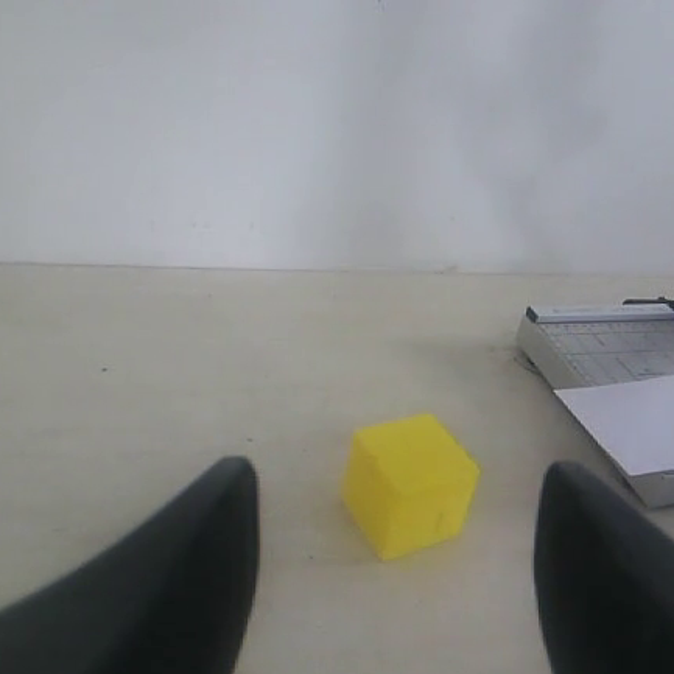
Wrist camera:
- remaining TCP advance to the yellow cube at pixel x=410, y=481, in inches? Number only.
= 11.6
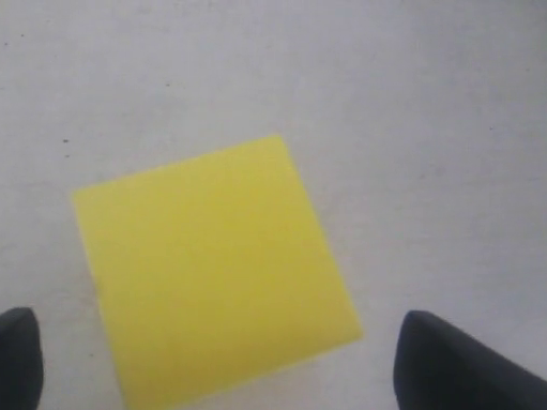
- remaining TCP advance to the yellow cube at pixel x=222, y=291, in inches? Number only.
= 0.5
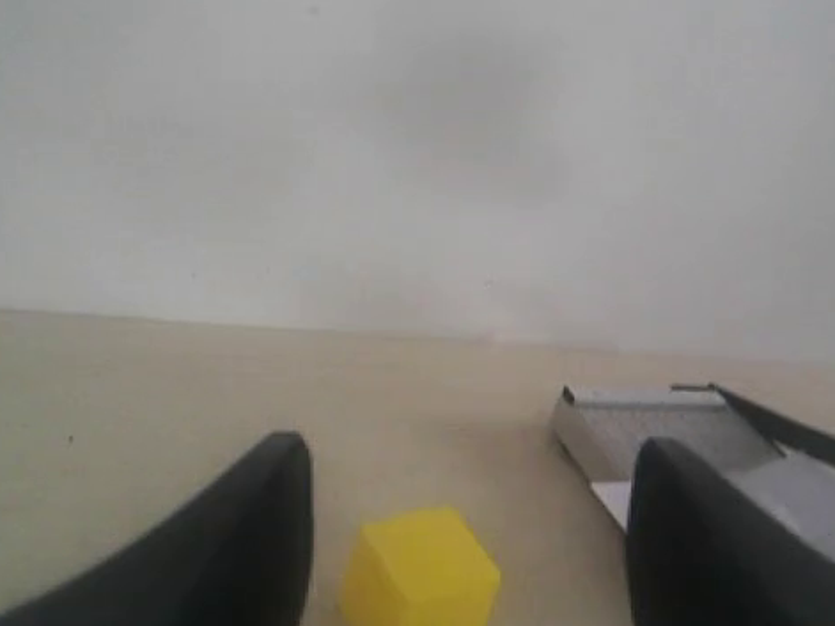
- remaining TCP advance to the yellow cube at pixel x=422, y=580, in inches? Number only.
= 10.7
